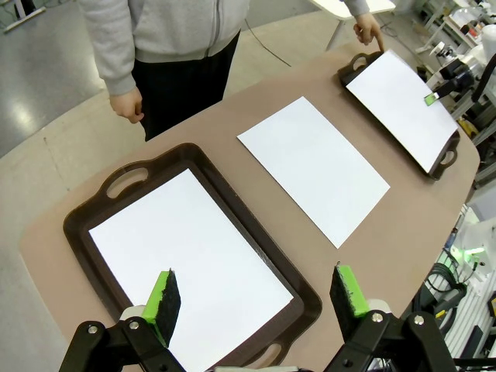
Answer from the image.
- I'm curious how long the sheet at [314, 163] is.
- 29.2 centimetres.
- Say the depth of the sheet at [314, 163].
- 56.9 centimetres.
